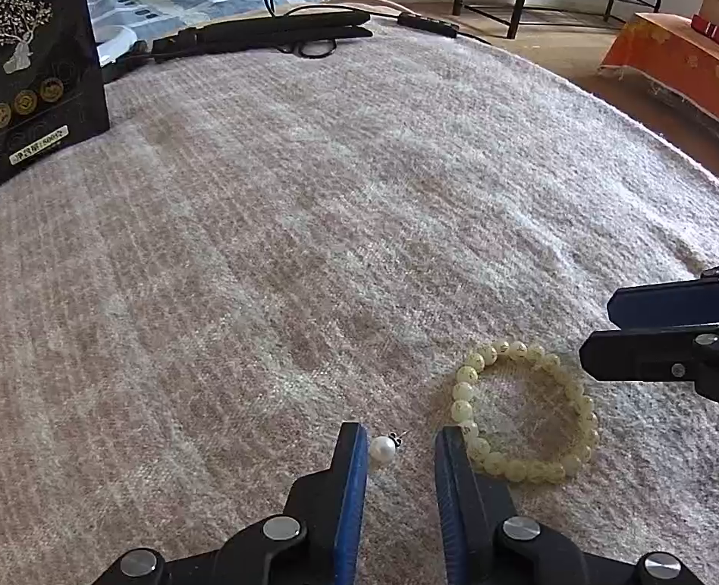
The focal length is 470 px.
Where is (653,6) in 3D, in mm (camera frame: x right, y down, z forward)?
(1737, -1802, 2046)

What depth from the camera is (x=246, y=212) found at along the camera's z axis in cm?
22.5

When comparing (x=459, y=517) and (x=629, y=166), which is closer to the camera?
(x=459, y=517)

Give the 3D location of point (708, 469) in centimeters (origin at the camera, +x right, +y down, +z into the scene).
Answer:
(14.5, 7.2, 14.4)

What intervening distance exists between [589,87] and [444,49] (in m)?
1.20

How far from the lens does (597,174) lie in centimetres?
28.1

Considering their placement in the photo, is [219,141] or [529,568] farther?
[219,141]

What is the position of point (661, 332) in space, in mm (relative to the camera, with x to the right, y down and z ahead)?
(100, 12, 132)

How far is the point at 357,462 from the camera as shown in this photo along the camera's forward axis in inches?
4.02

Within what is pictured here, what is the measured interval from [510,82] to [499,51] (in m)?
0.09

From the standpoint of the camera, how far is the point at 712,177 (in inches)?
11.73

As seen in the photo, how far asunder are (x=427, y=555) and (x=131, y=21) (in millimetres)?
739

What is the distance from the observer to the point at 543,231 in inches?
9.10

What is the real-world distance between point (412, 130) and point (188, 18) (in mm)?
453

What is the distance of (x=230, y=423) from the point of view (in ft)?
0.50

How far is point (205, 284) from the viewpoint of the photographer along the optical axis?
0.633 feet

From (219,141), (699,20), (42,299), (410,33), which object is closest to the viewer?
(42,299)

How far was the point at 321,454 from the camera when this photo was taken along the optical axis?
0.481 ft

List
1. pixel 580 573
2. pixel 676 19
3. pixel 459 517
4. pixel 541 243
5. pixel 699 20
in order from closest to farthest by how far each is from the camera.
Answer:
pixel 580 573 → pixel 459 517 → pixel 541 243 → pixel 699 20 → pixel 676 19

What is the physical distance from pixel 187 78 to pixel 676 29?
64.56 inches

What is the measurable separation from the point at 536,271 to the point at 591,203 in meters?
0.08

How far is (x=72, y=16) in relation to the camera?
0.23m

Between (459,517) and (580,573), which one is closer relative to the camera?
(580,573)
